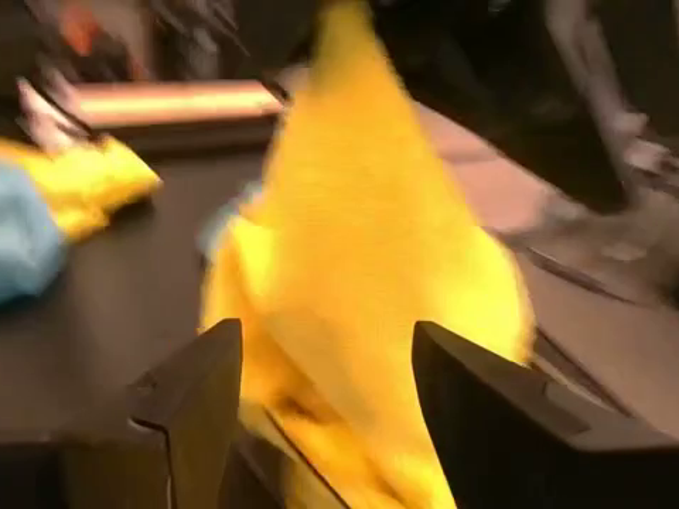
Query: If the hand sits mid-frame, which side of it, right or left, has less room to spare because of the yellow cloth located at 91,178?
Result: left
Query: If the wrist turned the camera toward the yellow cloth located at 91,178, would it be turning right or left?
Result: left
